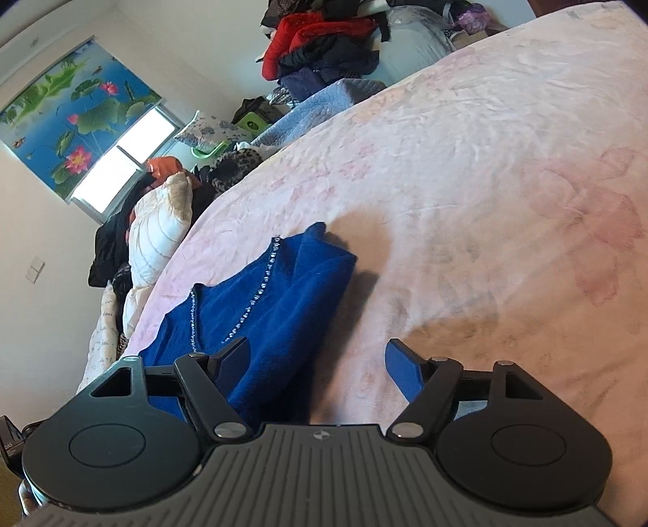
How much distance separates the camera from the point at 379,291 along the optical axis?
18.9 cm

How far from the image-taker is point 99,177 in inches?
68.44

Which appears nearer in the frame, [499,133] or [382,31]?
[499,133]

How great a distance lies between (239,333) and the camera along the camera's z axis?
0.27 metres

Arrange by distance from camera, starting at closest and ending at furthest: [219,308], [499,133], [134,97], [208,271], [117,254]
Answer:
[499,133], [219,308], [208,271], [117,254], [134,97]

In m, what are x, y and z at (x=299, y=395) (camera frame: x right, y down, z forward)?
(-0.013, 0.079, 0.182)

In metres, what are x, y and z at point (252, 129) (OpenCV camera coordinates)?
(-0.543, -1.148, 2.205)

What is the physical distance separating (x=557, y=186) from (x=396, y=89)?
1.085 feet

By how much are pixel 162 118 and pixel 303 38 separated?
62.33 inches

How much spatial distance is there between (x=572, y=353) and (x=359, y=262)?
0.16m

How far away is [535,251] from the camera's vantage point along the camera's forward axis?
0.12 meters

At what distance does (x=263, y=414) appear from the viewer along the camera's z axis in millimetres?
166

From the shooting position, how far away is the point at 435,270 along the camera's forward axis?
6.52 inches

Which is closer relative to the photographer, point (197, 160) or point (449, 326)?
point (449, 326)

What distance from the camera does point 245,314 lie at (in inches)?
11.03

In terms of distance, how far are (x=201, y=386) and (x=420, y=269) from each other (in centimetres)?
14.1

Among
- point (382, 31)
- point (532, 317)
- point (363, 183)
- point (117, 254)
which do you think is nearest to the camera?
point (532, 317)

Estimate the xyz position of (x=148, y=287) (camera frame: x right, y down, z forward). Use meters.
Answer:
(-0.498, 0.046, 0.777)

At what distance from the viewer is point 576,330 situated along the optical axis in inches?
3.54

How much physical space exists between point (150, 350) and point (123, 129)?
7.405ft

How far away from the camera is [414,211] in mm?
208

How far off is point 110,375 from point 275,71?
1.85 meters

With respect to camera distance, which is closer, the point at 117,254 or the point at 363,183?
the point at 363,183
